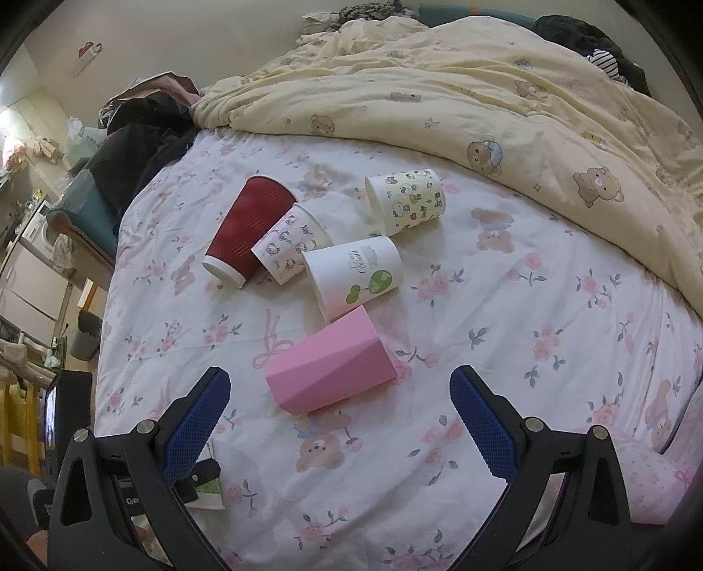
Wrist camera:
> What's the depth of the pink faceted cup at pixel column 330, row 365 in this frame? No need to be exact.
19cm
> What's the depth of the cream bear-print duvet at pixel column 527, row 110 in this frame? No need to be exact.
29cm
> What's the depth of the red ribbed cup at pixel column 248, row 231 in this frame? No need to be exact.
29cm
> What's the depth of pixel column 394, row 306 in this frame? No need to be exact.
25cm
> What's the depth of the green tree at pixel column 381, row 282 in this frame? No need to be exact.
24cm
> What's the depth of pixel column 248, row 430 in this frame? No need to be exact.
23cm
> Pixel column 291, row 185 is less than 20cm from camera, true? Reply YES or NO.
NO
